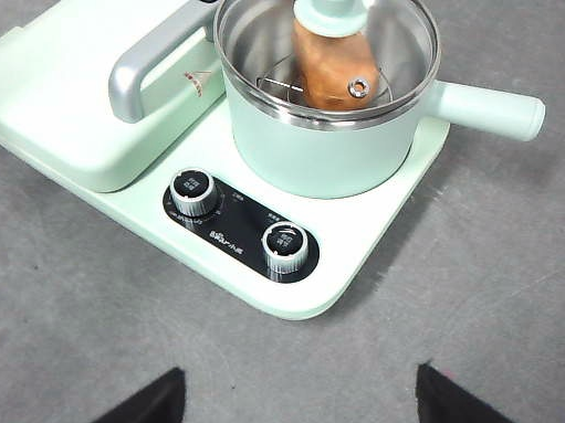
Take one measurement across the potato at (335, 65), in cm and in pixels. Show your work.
Physical span ≈ 5.8 cm
Opposite edges: (299, 65), (376, 65)
Span in the image = 376 − 299 = 77 px
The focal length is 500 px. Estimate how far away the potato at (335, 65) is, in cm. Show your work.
Distance = focal length × physical span / span in the image = 500 × 5.8 / 77 = 37.7 cm
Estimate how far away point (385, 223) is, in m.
0.387
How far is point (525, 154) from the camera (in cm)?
49.2
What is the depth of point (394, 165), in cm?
39.2
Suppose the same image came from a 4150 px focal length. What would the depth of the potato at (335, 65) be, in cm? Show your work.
Distance = focal length × physical span / span in the image = 4150 × 5.8 / 77 = 312.6 cm
